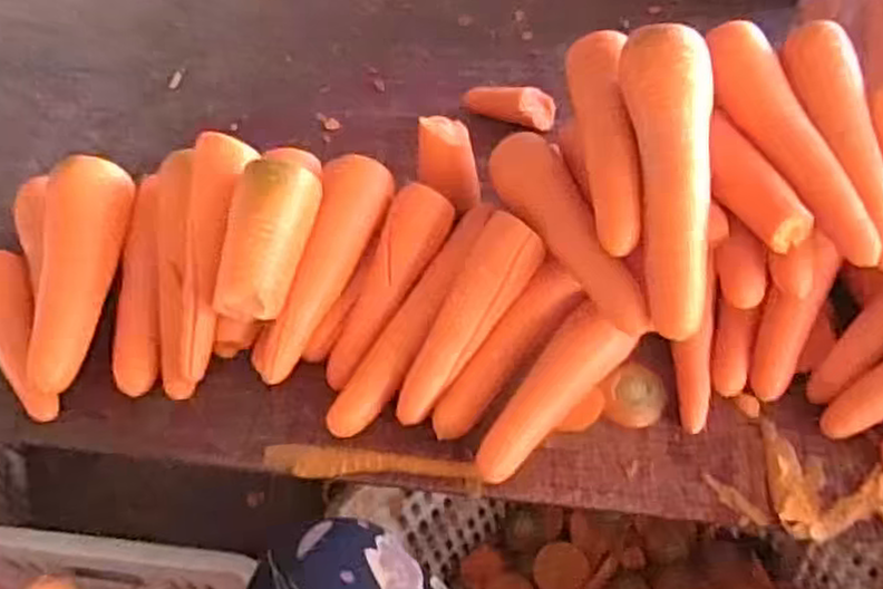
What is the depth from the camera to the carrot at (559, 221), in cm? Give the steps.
Opposite edges: (507, 136), (640, 335)
True size across the line of sight: about 19.1 cm
Size in the image = sqrt((640 - 507)^2 + (335 - 136)^2) = 239 px
Focal length: about 790 px
Distance from the camera = focal length * true size / size in the image = 790 * 19.1 / 239 = 63.1 cm
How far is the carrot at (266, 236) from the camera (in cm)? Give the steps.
Opposite edges: (287, 150), (248, 322)
True size across the line of sight: about 14.1 cm
Size in the image = sqrt((287 - 248)^2 + (322 - 150)^2) = 176 px
Distance from the camera = focal length * true size / size in the image = 790 * 14.1 / 176 = 63.3 cm
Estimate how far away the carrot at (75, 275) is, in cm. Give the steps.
Opposite edges: (96, 157), (52, 395)
True size across the line of sight: about 20.4 cm
Size in the image = sqrt((96 - 52)^2 + (395 - 157)^2) = 242 px
Distance from the camera = focal length * true size / size in the image = 790 * 20.4 / 242 = 66.6 cm
